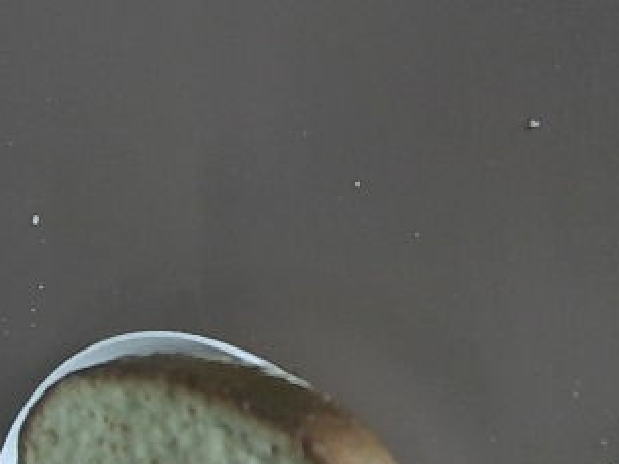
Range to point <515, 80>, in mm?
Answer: 293mm or so.
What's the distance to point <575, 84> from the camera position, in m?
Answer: I'd estimate 0.283m.
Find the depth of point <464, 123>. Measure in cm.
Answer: Around 30.1cm.
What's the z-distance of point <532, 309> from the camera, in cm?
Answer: The depth is 29.4cm.
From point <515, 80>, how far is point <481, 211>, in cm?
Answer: It comes to 4.2cm.
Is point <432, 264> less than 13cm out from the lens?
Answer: no
